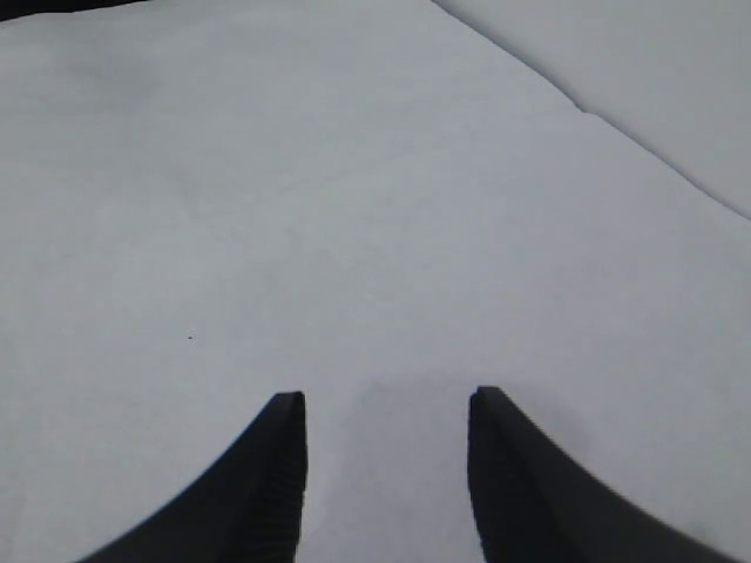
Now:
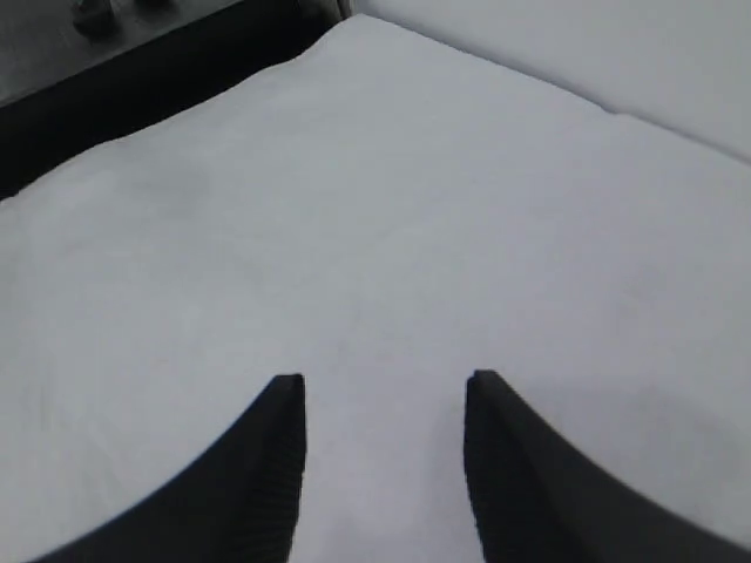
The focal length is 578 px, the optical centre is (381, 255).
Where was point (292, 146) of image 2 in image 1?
[255, 66]
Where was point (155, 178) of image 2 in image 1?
[96, 65]
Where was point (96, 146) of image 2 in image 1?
[35, 15]
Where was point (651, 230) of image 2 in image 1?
[595, 229]
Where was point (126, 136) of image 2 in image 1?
[70, 13]
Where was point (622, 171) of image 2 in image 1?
[578, 167]
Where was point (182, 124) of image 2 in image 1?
[136, 15]
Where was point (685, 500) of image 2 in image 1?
hidden
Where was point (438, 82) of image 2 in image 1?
[417, 38]
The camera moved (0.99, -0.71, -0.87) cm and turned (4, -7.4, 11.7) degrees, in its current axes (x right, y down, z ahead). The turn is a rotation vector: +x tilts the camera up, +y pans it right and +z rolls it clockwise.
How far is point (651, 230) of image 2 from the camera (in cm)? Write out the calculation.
Match in image 1: (595, 229)
Lens distortion: small
With the camera's turn undone = (595, 229) rotated by (-4, 7.4, -11.7) degrees = (677, 216)
Disparity in x = 677 - 651 = 26 px
Pixels from centre = 677 - 381 = 296 px
Depth = (focal length * move right - pixels from centre * move ahead) / disparity = (578 * 0.99 - 296 * (-0.87)) / 26 = (572.22 - (-257.52)) / 26 = 829.74 / 26 = 31.9 cm
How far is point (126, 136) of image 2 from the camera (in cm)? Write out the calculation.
Match in image 1: (70, 13)
Lens distortion: small
With the camera's turn undone = (70, 13) rotated by (-4, 7.4, -11.7) degrees = (131, 127)
Disparity in y = 127 - 136 = -9 px, too small to triangulate
Depth: about 55.4 cm
